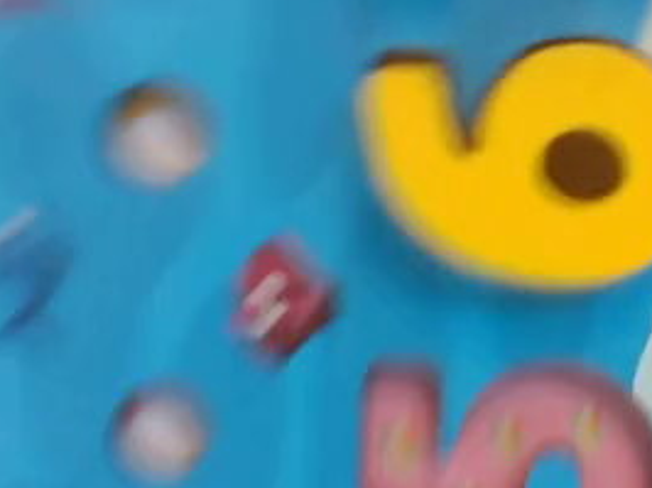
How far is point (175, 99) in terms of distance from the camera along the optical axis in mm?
184

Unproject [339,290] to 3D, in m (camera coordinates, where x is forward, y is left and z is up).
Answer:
(0.185, -0.002, -0.006)

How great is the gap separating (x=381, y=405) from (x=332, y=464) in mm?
10

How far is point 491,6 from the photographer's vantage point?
0.571ft

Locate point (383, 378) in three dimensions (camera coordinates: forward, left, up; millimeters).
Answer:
(186, -7, -17)

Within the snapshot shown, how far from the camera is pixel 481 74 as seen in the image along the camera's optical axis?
0.575 feet

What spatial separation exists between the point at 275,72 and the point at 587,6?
0.123 ft

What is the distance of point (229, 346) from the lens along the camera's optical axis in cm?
18.9

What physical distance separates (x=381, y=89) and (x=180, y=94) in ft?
0.09

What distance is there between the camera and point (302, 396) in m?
0.19

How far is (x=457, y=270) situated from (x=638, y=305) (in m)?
0.02

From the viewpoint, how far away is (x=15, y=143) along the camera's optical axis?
188 millimetres

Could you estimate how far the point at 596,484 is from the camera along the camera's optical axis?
18.5 centimetres

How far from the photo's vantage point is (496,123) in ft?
0.56

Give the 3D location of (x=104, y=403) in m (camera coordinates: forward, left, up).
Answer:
(0.193, 0.028, -0.020)

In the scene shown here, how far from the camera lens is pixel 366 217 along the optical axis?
0.18 m

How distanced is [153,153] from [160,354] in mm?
25
